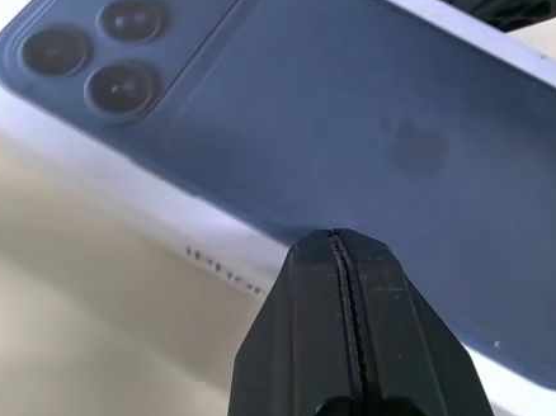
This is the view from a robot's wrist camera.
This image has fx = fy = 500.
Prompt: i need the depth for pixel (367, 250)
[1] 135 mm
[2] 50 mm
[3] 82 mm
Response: [3]

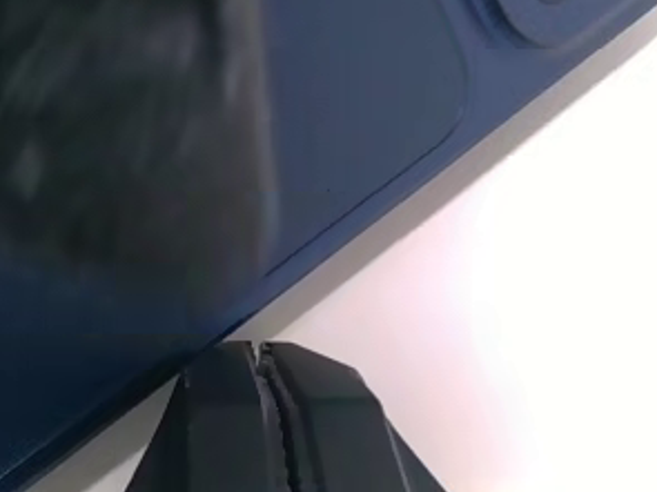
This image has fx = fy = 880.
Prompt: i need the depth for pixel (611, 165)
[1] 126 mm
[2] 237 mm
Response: [1]

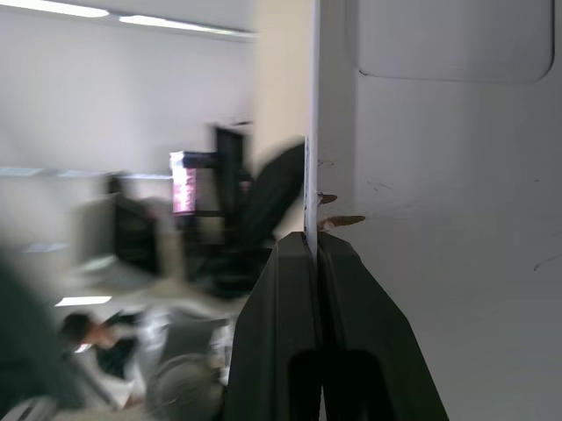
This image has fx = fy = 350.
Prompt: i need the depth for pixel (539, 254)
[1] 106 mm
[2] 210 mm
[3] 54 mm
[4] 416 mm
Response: [1]

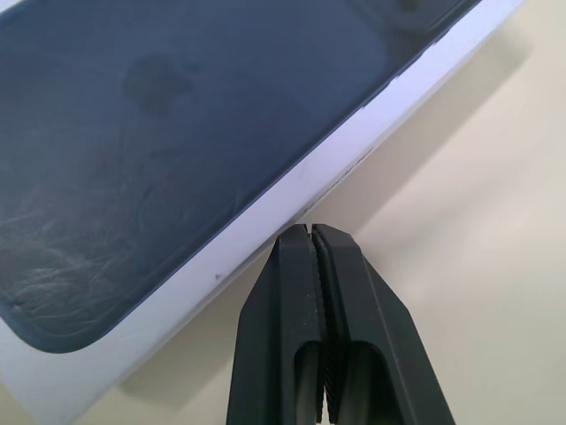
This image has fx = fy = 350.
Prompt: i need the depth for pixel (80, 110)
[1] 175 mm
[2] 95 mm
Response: [2]

